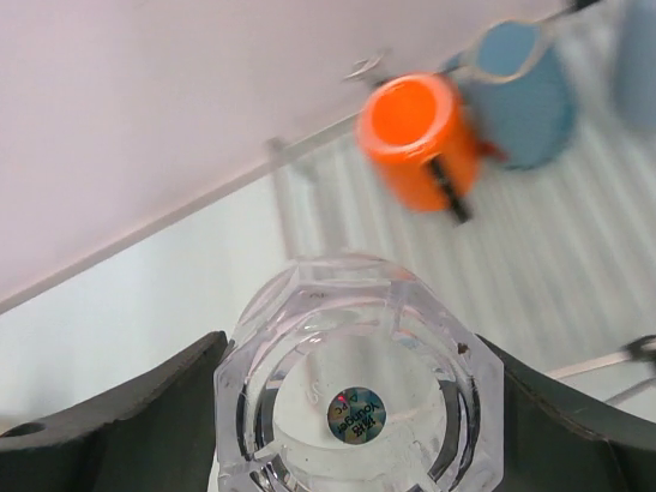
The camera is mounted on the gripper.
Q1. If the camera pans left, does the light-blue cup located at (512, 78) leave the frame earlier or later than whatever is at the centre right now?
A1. earlier

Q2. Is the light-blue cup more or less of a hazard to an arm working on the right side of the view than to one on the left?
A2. more

